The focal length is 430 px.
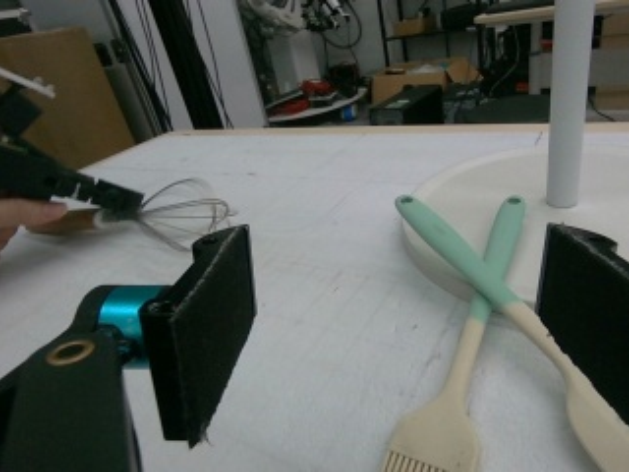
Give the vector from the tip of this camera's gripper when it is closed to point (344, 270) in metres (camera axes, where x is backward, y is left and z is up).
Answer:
(-0.158, -0.001, -0.015)

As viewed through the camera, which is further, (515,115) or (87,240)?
(515,115)

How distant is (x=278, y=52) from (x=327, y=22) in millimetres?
398

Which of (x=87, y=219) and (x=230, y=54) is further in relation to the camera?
(x=230, y=54)

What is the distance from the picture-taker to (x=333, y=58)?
11.244 ft

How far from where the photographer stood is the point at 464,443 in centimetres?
14.3

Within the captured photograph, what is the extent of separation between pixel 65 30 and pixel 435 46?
2.210 meters

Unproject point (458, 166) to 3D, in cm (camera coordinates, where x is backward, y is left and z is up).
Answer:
(-33.8, -11.8, 5.7)

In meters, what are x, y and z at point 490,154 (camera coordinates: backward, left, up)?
(-0.345, -0.148, 0.068)

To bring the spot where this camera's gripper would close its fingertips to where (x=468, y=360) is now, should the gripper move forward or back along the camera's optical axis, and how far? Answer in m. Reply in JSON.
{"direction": "forward", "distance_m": 0.060}

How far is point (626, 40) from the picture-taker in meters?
2.194

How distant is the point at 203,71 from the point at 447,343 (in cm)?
152.5

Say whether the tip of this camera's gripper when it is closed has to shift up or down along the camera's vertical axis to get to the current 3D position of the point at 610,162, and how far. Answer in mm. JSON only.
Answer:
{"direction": "up", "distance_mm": 59}

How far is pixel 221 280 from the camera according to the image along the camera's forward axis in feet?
0.276

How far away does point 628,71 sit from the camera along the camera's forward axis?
5.022ft

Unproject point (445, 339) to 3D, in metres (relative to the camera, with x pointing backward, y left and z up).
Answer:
(-0.198, -0.062, -0.049)

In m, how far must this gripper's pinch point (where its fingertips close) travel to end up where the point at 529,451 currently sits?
0.094

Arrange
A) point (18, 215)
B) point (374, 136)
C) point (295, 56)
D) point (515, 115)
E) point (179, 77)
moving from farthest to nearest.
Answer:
1. point (295, 56)
2. point (179, 77)
3. point (515, 115)
4. point (374, 136)
5. point (18, 215)

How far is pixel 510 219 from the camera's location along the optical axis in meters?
0.241

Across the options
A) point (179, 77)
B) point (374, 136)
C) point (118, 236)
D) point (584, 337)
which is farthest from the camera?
point (179, 77)

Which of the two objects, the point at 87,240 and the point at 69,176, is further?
the point at 87,240

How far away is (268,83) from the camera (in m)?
3.105

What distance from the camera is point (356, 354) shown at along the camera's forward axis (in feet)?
0.666

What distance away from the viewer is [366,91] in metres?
3.044

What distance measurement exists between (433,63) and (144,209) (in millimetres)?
2659

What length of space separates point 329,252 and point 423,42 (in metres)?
3.099

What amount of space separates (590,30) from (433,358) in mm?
189
